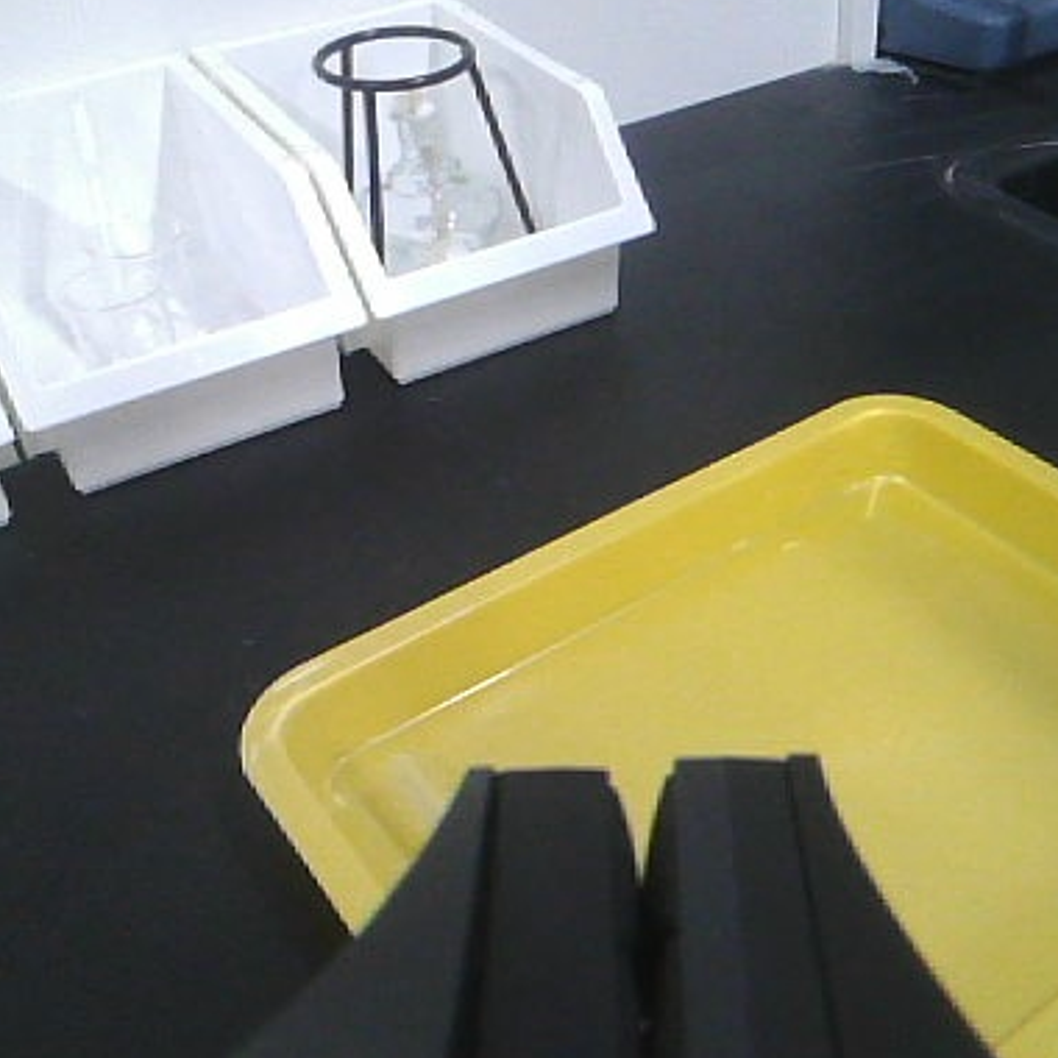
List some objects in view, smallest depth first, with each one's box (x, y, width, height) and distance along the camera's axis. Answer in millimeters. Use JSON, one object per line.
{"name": "black metal ring stand", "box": [312, 25, 225, 234], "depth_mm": 720}
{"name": "clear plastic bottle", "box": [381, 92, 120, 181], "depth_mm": 735}

